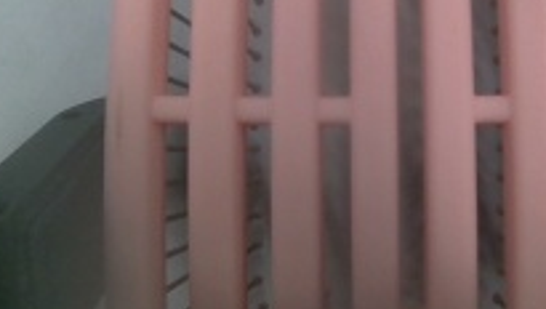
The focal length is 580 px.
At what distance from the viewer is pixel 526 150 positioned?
6.3 centimetres

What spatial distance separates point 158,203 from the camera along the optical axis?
0.067 metres

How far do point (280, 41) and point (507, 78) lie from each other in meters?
0.026

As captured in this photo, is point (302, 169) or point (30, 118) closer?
point (302, 169)

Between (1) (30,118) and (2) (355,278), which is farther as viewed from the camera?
(1) (30,118)

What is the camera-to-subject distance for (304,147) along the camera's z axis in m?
0.069

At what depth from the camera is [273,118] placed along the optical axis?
0.069 m

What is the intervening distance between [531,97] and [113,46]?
0.160 feet

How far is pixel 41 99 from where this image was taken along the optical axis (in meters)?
0.109

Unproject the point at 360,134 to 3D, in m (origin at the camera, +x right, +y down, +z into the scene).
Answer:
(0.010, -0.002, 0.067)

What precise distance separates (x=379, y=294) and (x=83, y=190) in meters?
0.039

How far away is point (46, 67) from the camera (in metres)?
0.109

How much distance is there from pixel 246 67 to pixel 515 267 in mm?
36

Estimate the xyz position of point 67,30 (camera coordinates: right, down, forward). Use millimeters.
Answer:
(-38, -23, 108)

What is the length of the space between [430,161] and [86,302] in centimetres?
4.7

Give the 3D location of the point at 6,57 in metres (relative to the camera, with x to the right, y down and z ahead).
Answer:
(-0.049, -0.018, 0.110)

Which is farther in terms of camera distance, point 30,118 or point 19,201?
point 30,118

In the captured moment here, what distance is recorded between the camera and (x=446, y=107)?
6.2 cm

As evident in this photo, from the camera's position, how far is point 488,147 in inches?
3.79

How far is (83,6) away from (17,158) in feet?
0.141

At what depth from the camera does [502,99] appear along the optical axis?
0.212 feet
